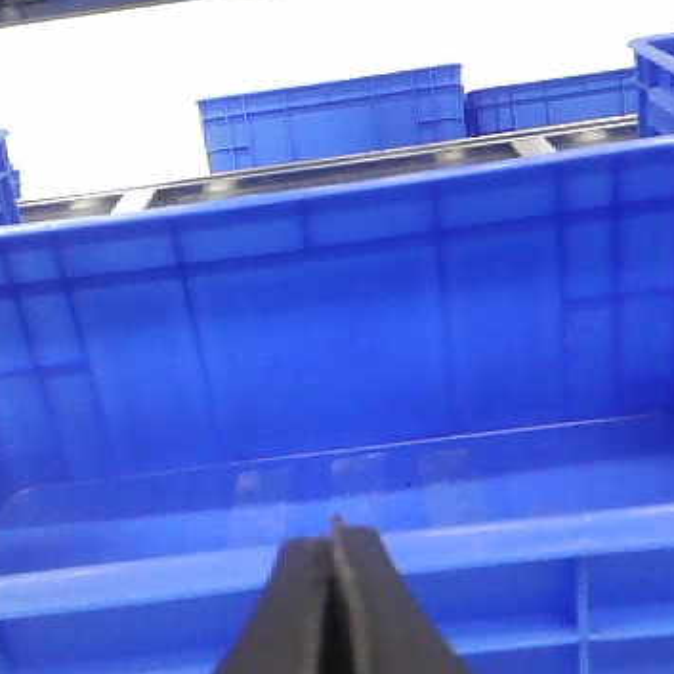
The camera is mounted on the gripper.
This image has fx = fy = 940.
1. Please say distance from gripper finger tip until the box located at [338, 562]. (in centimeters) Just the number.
1.6
